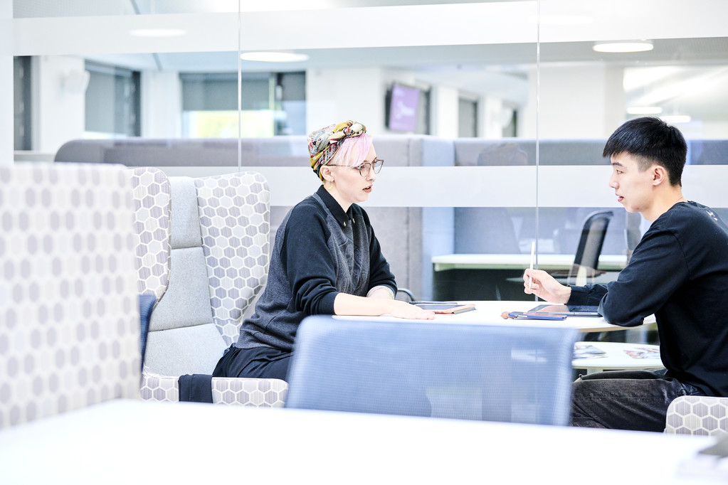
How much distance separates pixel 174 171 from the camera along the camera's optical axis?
171 inches

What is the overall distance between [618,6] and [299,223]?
225cm

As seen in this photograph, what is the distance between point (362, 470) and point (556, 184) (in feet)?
11.0

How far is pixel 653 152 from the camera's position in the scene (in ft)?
7.39

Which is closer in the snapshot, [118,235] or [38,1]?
[118,235]

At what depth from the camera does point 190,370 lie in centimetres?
280

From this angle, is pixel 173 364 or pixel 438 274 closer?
pixel 173 364

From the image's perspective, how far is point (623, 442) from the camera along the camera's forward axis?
76cm

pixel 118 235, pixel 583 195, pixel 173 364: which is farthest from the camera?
pixel 583 195

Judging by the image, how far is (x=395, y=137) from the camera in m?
4.11

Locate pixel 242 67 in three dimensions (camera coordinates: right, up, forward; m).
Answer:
(-0.65, 0.94, 4.25)

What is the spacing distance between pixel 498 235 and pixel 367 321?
2929mm

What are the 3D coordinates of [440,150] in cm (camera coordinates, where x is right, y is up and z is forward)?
(39, 47, 405)

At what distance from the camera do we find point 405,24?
405 centimetres

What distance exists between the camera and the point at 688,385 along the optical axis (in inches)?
82.5

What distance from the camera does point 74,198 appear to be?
2.81 feet

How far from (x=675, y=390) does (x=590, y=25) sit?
90.4 inches

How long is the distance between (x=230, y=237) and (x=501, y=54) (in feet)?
5.77

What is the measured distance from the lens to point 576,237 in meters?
3.91

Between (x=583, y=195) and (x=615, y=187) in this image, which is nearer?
(x=615, y=187)

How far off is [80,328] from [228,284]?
221cm

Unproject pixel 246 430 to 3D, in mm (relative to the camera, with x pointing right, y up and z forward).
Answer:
(-121, -193, 814)

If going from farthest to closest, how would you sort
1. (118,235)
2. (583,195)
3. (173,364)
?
(583,195) > (173,364) > (118,235)
